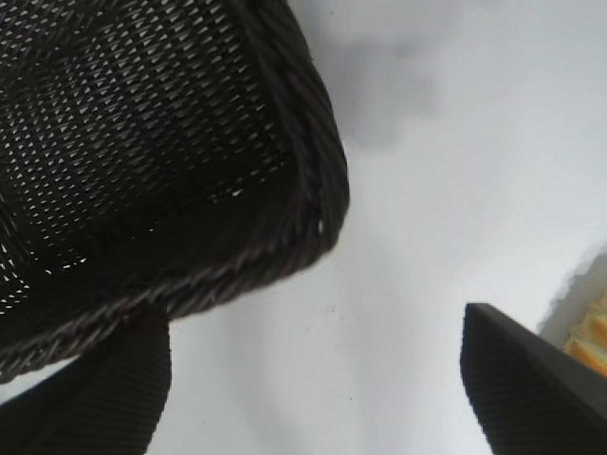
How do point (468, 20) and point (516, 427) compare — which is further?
point (468, 20)

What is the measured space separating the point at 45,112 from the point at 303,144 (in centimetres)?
21.5

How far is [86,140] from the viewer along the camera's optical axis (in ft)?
1.071

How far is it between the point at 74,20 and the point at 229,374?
0.253 metres

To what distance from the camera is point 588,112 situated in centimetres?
27.0

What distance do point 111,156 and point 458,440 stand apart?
11.15 inches

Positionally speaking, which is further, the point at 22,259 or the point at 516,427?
the point at 22,259

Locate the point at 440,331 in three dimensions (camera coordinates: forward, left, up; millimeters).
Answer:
(297, -81, -70)

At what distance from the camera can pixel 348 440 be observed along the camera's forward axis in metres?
0.314

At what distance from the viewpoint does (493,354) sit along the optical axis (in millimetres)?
104

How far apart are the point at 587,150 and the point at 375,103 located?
4.76 inches

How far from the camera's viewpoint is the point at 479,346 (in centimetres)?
11.1

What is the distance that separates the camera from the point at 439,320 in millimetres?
297

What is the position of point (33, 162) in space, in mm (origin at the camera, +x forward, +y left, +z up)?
(336, 186, 37)

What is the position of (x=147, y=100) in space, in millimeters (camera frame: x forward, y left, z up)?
(314, 102, 75)

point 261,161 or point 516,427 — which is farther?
point 261,161

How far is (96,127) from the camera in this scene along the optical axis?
0.323 meters

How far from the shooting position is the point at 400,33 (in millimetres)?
294

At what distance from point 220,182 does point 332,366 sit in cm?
13.8

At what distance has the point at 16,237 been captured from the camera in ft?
1.109

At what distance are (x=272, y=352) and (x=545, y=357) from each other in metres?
0.251
